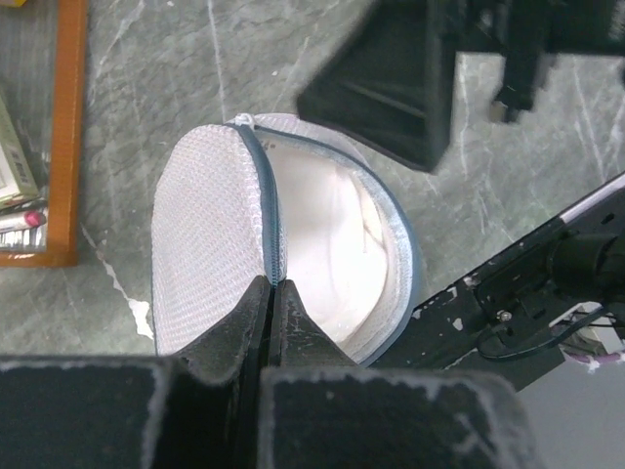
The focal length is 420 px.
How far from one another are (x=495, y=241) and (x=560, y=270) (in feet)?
0.196

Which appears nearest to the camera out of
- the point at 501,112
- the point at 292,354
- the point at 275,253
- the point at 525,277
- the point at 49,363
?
the point at 49,363

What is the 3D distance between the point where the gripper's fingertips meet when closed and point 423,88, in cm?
9.1

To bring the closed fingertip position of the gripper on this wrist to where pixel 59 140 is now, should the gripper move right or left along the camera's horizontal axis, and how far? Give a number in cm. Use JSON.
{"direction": "left", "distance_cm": 18.9}

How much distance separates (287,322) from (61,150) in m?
0.310

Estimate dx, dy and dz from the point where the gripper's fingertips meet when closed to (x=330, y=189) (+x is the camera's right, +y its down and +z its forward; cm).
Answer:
(2.2, -4.3, 7.8)

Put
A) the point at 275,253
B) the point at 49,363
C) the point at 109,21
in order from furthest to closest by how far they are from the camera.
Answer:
the point at 109,21 > the point at 275,253 > the point at 49,363

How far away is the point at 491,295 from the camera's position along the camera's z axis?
40.2cm

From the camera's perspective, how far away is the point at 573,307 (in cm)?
41.8

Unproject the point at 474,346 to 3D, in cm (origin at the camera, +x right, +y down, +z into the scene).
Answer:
(15.3, 10.6, 40.4)

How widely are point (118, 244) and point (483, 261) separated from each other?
336mm

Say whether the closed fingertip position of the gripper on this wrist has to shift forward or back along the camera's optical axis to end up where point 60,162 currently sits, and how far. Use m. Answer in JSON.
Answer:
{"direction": "forward", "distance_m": 0.175}

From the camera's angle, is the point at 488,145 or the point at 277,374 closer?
the point at 277,374

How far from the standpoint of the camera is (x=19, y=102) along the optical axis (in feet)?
1.100

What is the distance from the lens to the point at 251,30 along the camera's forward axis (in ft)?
1.235

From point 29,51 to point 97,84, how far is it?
2.25 inches

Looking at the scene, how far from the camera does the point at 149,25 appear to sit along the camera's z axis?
361mm

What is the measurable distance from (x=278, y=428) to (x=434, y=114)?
5.91 inches

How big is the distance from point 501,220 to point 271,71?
0.259 meters

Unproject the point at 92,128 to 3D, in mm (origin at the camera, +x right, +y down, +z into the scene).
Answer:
(-188, -91, 351)

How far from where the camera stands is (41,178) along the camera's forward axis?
13.21 inches

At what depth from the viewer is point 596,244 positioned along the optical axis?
35.9 cm

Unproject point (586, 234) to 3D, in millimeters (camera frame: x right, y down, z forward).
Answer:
(248, 1, 389)

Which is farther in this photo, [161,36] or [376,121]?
[161,36]

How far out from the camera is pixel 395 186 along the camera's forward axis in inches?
15.62

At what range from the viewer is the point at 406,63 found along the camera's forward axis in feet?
0.514

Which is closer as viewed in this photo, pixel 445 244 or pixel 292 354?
pixel 292 354
